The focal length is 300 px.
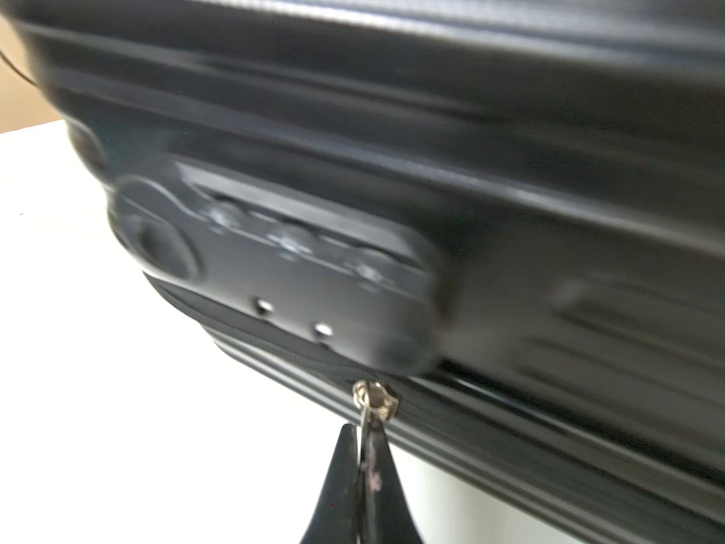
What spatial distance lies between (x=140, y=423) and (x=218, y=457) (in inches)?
2.13

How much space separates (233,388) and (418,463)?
122 millimetres

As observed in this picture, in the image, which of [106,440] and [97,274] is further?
[97,274]

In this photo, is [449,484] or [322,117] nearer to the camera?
[322,117]

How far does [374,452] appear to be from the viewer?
78mm

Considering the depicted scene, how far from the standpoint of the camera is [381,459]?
0.251 ft

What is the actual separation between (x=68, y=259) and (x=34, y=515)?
18.5 centimetres

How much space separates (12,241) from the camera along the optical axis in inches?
10.29

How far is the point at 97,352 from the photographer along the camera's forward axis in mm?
205

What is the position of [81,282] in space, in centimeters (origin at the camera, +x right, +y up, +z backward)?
(-23.0, -0.8, -24.0)

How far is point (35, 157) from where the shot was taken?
34.5cm

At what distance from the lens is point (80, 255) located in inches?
10.15

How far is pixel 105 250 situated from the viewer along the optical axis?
0.263 metres

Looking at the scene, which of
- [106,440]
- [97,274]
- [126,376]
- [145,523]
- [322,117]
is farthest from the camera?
[97,274]

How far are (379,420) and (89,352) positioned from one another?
225 mm

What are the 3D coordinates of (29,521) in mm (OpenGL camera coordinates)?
(-169, -118, -148)

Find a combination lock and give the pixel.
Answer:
(286, 268)

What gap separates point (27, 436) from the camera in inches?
6.71
